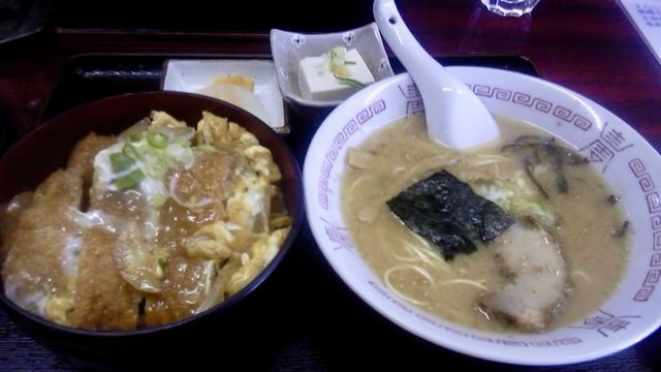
How long do you think the block of tofu near (328,81) is?
A. 5.0 cm B. 9.1 cm
=> A
Which would the camera see as farther away: the block of tofu near (328,81) or the breaded pork cutlet slice near (102,286)?
A. the block of tofu B. the breaded pork cutlet slice
=> A
How broad is the breaded pork cutlet slice near (102,286)?
A. 2.7 cm B. 6.8 cm C. 10.9 cm D. 4.3 cm
=> A
Estimate the chashu pork slice near (528,278)'s real width, not how big it looks in the image.
A. 4.6 cm B. 2.1 cm
=> A
